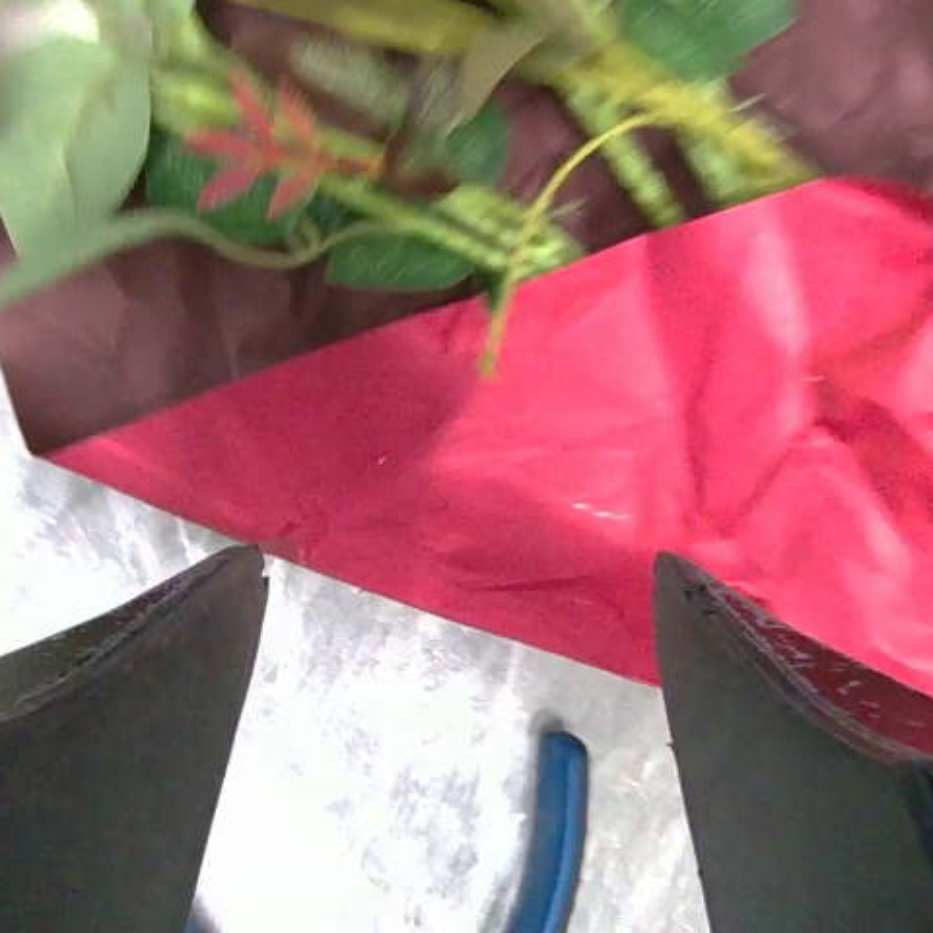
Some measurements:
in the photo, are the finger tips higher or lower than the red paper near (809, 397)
Lower.
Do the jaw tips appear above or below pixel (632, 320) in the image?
Below.
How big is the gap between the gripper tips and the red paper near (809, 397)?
About 122 mm.
